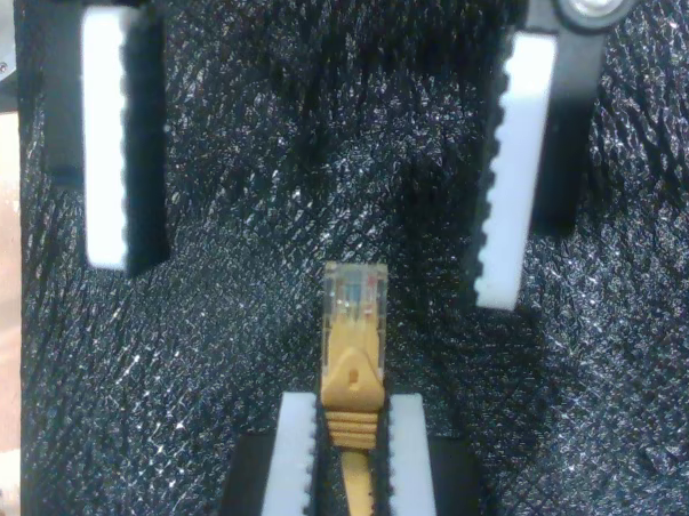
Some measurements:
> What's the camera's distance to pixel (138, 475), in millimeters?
Somewhere near 383 mm.
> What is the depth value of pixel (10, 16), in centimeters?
48.6 cm or so.
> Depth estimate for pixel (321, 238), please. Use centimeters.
Approximately 37.3 cm.
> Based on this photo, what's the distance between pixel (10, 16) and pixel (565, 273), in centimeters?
Roughly 40.6 cm.
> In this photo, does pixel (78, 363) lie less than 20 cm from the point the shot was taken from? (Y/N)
N
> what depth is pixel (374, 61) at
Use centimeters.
Roughly 37.3 cm.
